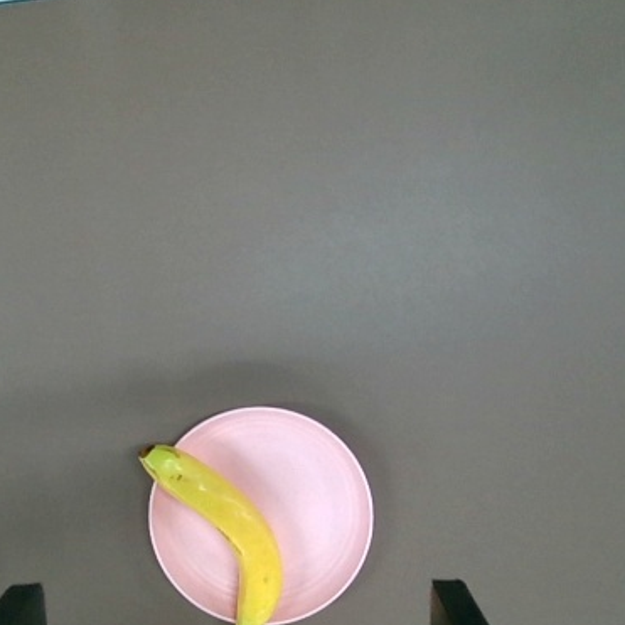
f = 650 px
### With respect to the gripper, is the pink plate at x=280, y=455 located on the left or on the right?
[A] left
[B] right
B

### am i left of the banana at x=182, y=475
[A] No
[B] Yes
A

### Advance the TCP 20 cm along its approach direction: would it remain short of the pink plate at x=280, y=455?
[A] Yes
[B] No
A

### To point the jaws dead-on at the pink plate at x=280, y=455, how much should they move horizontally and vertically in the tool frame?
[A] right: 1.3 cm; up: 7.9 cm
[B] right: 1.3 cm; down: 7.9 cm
B

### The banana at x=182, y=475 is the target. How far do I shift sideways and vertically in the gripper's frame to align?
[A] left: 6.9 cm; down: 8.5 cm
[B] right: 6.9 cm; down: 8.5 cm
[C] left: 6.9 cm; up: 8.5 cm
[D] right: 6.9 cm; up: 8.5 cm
A

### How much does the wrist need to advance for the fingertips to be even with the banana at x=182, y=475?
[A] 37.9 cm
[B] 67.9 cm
A

